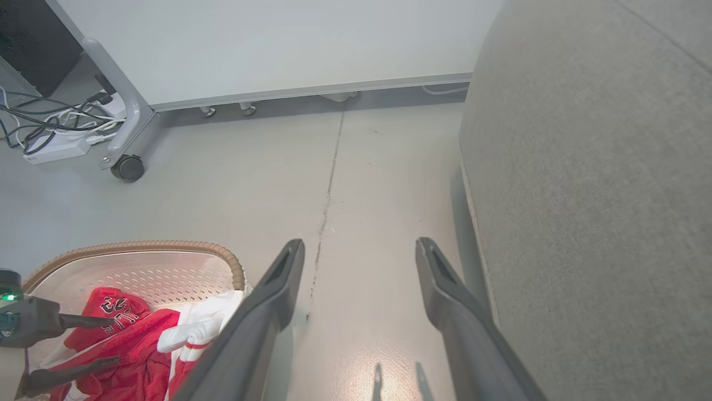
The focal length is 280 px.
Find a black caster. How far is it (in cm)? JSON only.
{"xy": [127, 170], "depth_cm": 60.9}
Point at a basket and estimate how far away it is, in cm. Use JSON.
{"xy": [174, 272], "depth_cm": 35.6}
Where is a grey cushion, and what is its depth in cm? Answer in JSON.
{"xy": [587, 134], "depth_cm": 14.5}
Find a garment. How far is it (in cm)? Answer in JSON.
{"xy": [134, 380], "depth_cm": 32.7}
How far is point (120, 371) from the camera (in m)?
0.328
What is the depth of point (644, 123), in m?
0.118
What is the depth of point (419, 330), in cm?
35.6
